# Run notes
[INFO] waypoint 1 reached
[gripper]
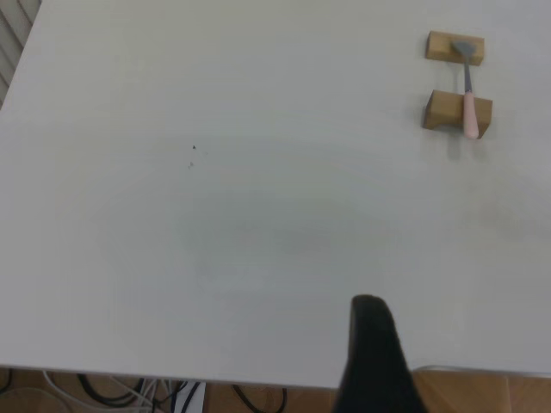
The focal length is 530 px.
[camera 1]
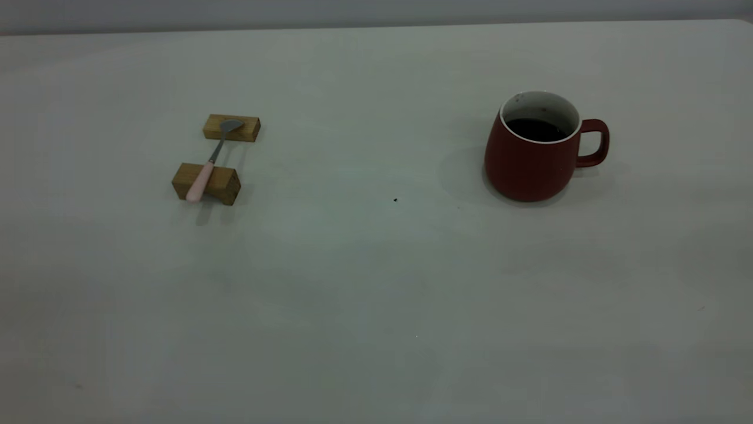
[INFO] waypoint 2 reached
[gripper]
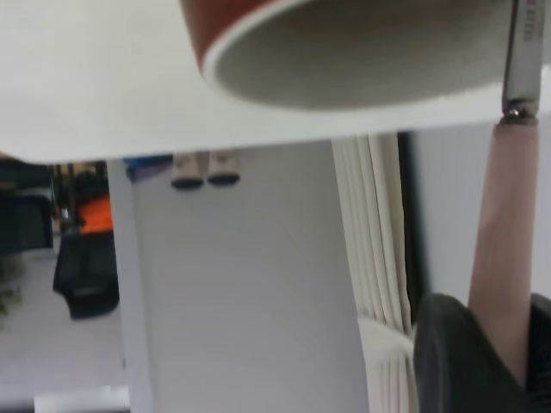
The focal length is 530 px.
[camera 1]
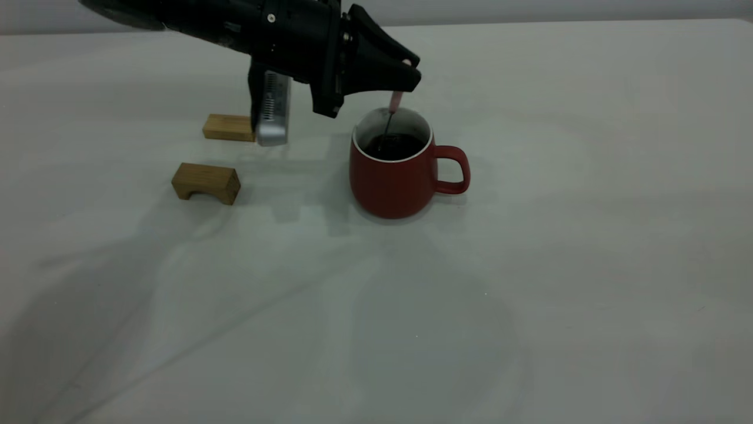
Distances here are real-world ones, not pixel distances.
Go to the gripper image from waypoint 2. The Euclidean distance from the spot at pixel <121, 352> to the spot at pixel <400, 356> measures 3.787 meters.
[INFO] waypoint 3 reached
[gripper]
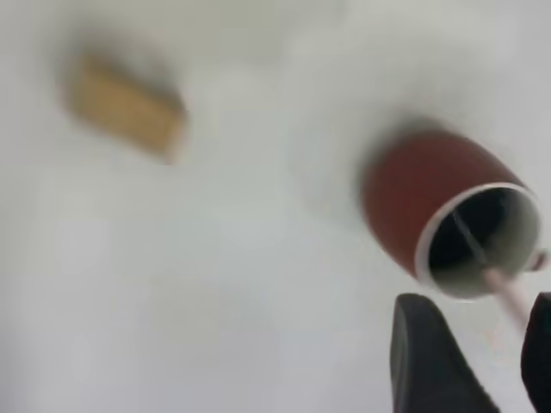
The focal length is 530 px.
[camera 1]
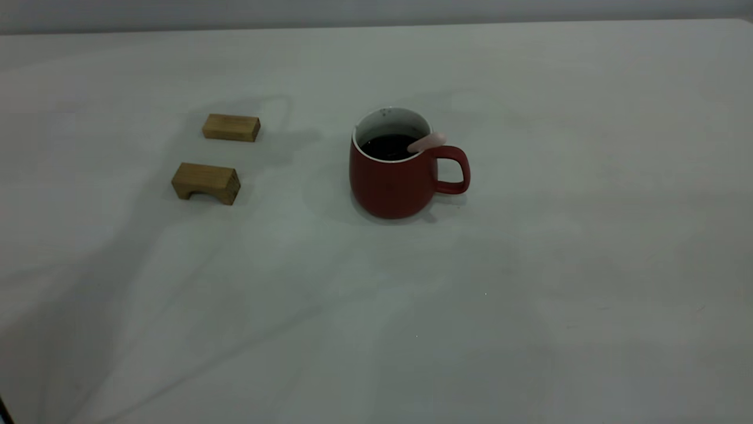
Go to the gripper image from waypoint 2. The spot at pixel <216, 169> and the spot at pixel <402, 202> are 0.487 meters apart.
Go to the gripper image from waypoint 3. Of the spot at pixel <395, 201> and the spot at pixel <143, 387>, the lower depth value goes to the spot at pixel <395, 201>.
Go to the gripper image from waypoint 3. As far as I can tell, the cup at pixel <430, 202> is 0.315 meters from the camera.
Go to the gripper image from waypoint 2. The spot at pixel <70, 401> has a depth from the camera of 4.535 meters.
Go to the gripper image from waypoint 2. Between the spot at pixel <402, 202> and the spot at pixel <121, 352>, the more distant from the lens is the spot at pixel <121, 352>.
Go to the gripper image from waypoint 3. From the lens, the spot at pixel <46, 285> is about 0.377 meters away.
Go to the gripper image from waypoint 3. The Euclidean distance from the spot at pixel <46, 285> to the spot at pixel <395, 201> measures 0.250 meters.
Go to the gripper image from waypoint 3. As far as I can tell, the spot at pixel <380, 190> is 0.363 meters from the camera.
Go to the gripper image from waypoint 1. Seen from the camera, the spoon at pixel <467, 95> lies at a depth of 0.550 meters.
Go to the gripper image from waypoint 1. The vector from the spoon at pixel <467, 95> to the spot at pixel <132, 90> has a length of 0.365 meters.
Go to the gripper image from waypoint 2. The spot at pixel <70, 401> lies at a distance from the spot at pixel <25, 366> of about 0.482 meters.
